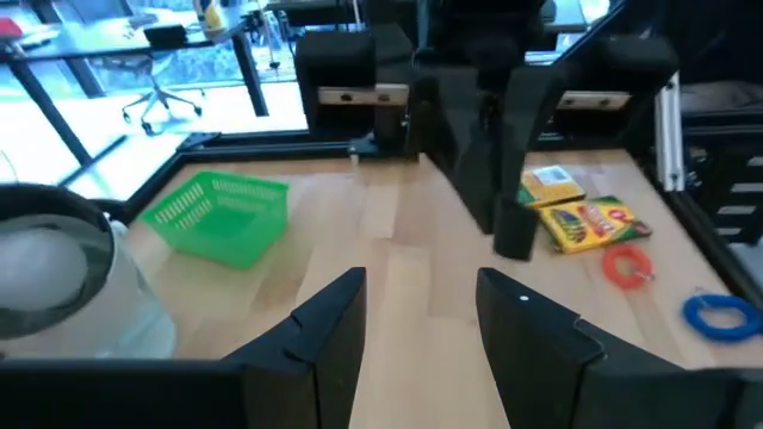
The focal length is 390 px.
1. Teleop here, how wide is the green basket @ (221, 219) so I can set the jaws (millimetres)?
Looks like 163 millimetres.
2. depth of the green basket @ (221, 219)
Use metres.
The camera is 0.528 metres from the green basket @ (221, 219).
